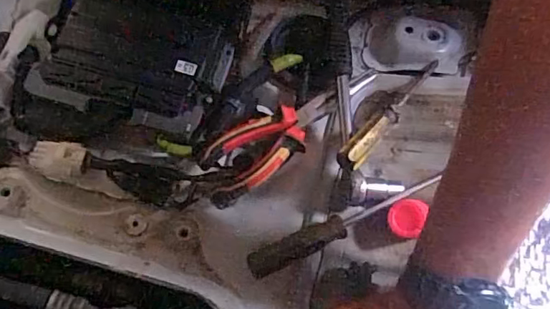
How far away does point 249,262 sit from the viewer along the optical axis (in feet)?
1.541

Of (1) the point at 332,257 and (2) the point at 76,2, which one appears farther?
(2) the point at 76,2

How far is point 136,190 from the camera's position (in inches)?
19.59

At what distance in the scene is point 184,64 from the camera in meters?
0.527

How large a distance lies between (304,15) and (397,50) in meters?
0.108

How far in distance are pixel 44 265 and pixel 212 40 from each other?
0.286 metres

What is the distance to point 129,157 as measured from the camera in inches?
20.62

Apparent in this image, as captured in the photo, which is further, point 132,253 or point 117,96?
point 117,96

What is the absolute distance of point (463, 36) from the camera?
21.35 inches

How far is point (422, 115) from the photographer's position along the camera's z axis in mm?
526

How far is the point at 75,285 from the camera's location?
51.2 centimetres

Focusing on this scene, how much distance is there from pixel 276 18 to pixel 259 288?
29.3 cm

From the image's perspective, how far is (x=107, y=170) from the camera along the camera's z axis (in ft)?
1.642

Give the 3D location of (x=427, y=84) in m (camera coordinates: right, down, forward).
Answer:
(0.156, -0.072, 0.535)

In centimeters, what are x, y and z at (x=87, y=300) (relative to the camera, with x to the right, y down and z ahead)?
(-18.2, 14.1, 50.6)

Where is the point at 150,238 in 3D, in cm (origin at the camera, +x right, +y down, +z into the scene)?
(-11.4, 7.7, 47.7)

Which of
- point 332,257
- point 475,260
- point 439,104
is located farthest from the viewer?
point 439,104

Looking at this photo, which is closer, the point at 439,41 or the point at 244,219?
the point at 244,219

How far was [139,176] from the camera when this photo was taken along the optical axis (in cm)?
50.8

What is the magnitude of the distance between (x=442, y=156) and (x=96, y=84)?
0.361 metres

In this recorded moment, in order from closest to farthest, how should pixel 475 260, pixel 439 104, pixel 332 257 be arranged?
1. pixel 475 260
2. pixel 332 257
3. pixel 439 104

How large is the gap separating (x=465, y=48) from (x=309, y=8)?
0.171m

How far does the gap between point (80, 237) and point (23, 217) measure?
0.058 m
